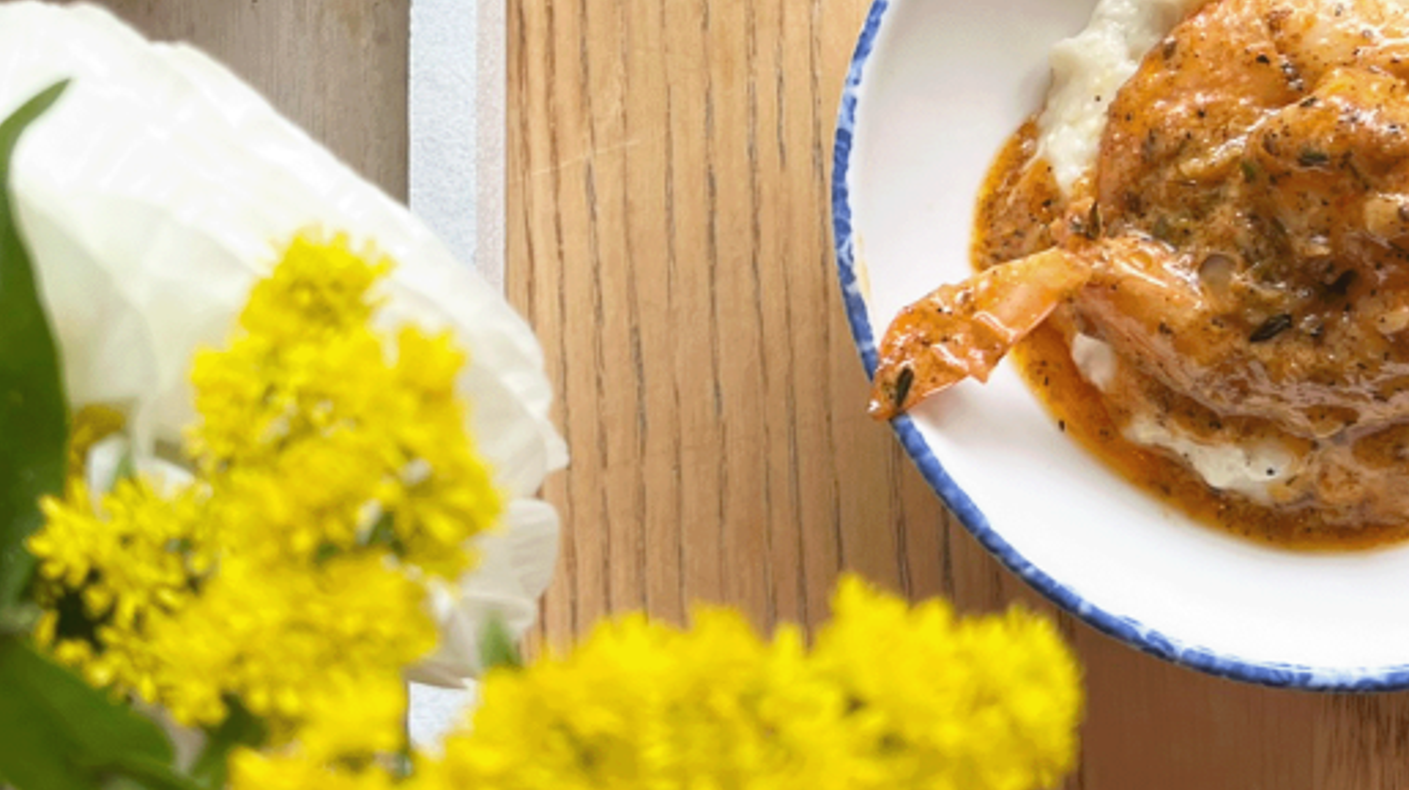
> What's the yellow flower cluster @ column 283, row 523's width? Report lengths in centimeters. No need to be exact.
roughly 4 centimeters
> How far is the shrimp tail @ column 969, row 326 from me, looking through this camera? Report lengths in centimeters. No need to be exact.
The camera is 42 centimeters from the shrimp tail @ column 969, row 326.
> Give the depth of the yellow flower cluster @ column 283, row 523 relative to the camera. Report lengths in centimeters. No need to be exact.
Somewhere near 26 centimeters.
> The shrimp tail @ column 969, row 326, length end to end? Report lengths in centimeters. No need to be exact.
4 centimeters, roughly.
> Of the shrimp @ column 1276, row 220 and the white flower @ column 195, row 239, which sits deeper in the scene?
Farther: the shrimp
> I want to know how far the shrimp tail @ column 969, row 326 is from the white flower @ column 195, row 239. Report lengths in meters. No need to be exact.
Looks like 0.17 meters.
